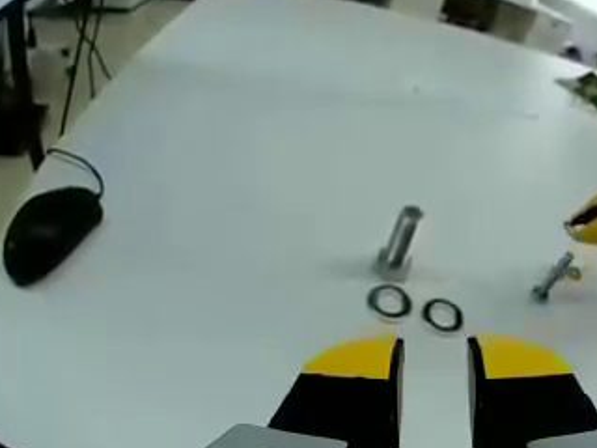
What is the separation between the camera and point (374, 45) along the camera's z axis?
769mm

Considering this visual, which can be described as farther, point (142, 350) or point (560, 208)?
point (560, 208)

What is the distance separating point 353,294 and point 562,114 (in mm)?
687

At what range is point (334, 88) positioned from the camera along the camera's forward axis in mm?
581

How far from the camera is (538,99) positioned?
2.349 ft

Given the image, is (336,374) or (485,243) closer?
(336,374)

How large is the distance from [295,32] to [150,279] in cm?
63.6

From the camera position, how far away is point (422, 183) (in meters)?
0.435

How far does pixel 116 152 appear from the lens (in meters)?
0.406

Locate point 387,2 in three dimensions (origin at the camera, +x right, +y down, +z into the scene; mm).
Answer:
(637, -1797, 2811)

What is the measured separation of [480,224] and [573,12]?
14.224ft

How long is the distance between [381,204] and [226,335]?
0.693ft

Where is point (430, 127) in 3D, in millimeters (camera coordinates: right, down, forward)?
(188, -139, 537)

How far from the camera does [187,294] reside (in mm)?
300

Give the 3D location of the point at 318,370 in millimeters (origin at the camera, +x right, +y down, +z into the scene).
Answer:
(3, 37, 96)

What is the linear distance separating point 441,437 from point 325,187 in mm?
265

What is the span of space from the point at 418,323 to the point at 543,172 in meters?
0.355

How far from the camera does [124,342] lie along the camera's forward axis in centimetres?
26.1

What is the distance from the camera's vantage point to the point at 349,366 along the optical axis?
0.096 m

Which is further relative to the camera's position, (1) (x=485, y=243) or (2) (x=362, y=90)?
(2) (x=362, y=90)

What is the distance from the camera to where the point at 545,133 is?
591 mm

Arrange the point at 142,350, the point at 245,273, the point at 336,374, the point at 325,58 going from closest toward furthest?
1. the point at 336,374
2. the point at 142,350
3. the point at 245,273
4. the point at 325,58

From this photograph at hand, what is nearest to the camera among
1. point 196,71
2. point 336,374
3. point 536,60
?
point 336,374
